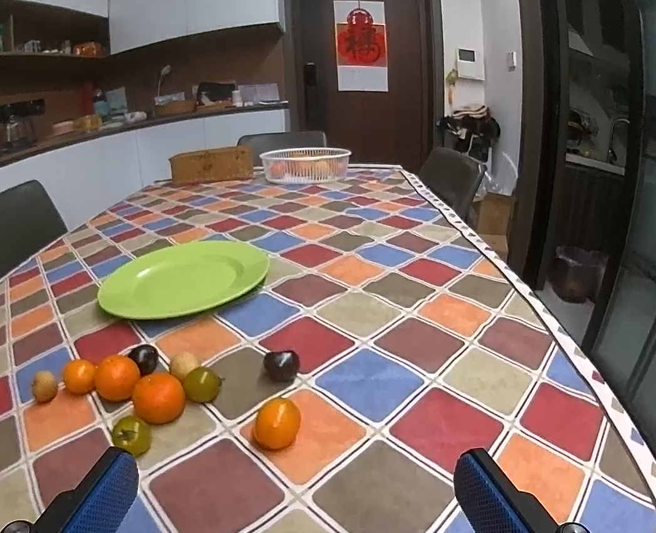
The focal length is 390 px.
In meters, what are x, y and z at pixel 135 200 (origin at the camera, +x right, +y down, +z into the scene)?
(-0.547, -0.211, 1.012)

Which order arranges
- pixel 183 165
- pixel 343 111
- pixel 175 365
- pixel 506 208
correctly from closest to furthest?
pixel 175 365
pixel 183 165
pixel 506 208
pixel 343 111

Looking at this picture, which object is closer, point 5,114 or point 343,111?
point 5,114

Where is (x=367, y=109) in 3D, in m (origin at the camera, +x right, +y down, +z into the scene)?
(0.278, -1.073, 2.455)

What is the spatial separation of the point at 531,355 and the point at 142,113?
8.101 ft

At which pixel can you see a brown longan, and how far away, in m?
[44,386], 0.255 m

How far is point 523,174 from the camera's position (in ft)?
6.001

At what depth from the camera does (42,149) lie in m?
1.192

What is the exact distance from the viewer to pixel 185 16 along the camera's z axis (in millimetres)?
1750

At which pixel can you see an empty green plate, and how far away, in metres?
[183,278], 0.472 metres

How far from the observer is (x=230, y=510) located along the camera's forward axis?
185 millimetres

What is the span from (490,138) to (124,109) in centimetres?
229.7

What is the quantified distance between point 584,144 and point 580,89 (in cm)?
40.9

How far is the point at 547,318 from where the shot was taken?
0.374m

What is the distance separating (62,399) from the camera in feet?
0.868

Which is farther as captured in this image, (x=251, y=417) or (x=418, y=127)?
(x=418, y=127)

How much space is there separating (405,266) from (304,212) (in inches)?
11.75

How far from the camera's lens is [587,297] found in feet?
6.209

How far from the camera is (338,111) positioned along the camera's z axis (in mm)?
2457
